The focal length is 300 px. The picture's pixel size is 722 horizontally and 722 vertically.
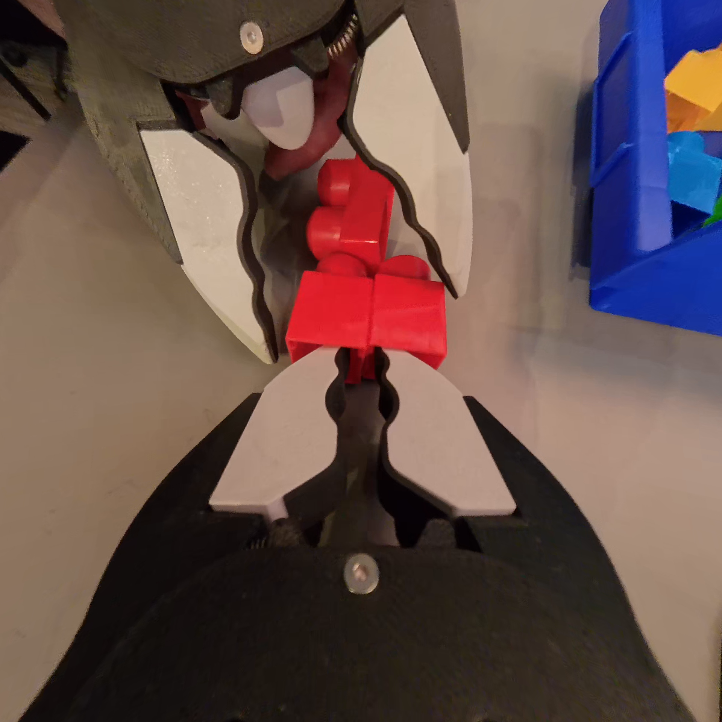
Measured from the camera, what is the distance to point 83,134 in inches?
7.78

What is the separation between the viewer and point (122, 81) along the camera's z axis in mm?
87

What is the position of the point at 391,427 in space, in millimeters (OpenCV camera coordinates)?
(8, 18, 83)

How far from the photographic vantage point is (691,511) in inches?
5.45

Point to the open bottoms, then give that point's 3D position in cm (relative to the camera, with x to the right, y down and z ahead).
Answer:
(359, 367), at (-0.1, 0.3, 13.7)

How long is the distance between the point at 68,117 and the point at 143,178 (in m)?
0.190

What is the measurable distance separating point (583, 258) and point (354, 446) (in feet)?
0.554

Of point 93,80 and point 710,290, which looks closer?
point 93,80

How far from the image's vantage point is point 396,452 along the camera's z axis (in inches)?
2.99

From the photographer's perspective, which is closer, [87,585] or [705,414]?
[87,585]

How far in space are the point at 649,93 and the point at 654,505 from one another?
191 millimetres

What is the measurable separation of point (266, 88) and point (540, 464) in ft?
0.478

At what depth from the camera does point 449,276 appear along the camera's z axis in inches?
5.02

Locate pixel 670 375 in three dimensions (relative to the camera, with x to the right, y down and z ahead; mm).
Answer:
(160, 8, 156)

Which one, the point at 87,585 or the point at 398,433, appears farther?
the point at 87,585

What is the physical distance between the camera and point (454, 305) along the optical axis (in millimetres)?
167

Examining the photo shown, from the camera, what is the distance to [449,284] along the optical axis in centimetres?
13.1

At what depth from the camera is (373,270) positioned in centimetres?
15.4
